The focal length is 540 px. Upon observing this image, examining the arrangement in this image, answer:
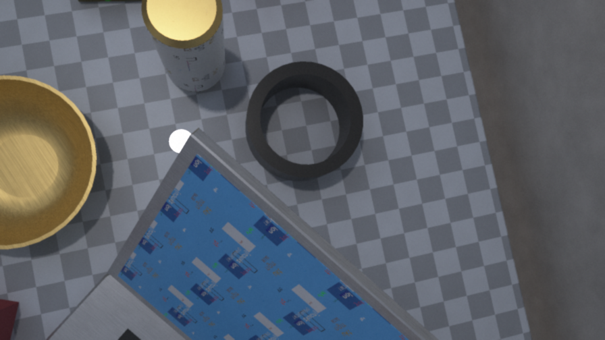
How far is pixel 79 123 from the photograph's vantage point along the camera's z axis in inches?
17.22

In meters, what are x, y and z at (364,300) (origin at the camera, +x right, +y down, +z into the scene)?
(0.035, 0.074, 0.303)

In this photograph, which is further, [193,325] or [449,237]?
[449,237]

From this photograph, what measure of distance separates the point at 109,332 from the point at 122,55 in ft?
0.785

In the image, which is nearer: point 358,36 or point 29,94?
point 29,94

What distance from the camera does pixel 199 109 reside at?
481 mm

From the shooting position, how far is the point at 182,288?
39.9 cm

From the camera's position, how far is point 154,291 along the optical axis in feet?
1.394

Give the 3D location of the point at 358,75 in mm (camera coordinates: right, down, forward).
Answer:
(53, -89, 504)

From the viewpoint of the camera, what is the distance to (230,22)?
1.613 feet

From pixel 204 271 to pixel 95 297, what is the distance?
0.443 ft

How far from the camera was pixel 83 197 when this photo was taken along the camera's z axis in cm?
42.0

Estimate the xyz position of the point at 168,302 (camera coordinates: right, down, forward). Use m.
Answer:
(-0.106, 0.105, 0.425)

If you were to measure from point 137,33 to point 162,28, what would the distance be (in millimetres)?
146

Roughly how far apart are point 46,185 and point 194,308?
0.170 metres

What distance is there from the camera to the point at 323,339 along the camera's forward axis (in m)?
0.347

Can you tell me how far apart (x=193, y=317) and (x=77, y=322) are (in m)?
0.104

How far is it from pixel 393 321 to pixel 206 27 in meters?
0.219

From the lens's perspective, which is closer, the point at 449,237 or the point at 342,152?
the point at 342,152

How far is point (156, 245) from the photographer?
1.246ft

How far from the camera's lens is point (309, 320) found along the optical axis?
1.120 feet
